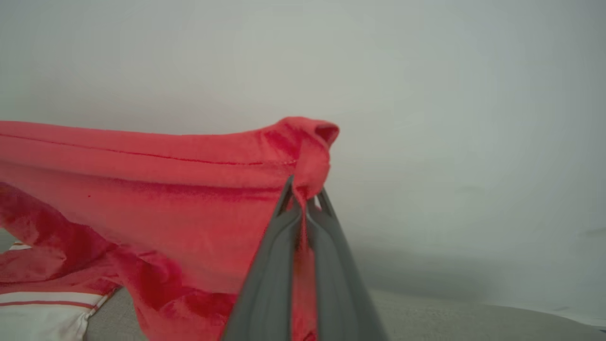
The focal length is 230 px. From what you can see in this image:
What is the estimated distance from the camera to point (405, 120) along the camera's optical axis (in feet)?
0.751

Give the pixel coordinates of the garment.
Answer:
(156, 190)

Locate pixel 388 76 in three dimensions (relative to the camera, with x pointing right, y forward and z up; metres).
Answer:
(0.079, 0.207, 0.082)

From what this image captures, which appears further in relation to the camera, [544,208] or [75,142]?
[544,208]

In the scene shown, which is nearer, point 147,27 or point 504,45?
point 504,45

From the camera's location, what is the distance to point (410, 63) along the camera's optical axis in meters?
0.212

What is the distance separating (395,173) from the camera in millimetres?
271

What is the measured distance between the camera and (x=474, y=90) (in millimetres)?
202

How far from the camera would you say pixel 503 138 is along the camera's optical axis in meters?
0.226

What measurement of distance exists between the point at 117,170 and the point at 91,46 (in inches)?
6.97

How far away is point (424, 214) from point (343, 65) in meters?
0.224

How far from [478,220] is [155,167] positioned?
0.374 meters

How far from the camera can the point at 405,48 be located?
219 mm

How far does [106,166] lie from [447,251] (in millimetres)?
432

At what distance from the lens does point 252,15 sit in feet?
0.773

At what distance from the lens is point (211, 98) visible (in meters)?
0.239

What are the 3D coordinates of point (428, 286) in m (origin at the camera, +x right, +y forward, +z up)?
(0.231, 0.412, -0.218)

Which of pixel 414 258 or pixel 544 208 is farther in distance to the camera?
pixel 414 258
